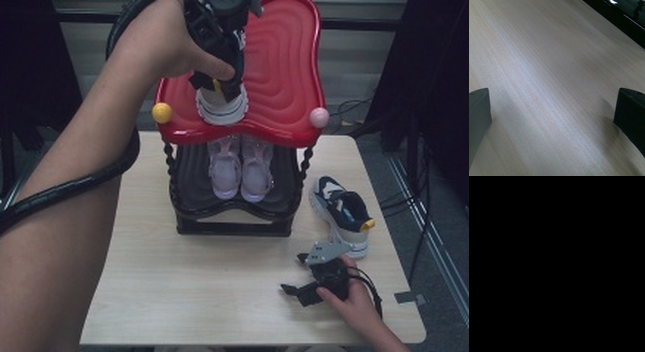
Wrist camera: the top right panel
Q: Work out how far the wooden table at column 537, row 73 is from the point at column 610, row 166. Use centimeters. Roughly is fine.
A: 7 cm.
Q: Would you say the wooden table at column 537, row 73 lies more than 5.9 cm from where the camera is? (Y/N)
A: Y.
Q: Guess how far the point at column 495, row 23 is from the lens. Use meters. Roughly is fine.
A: 0.14 m.
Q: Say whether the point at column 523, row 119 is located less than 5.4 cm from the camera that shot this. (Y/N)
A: N.
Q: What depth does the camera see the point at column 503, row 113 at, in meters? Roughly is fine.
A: 0.10 m.
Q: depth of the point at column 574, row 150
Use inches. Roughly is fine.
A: 4 in.
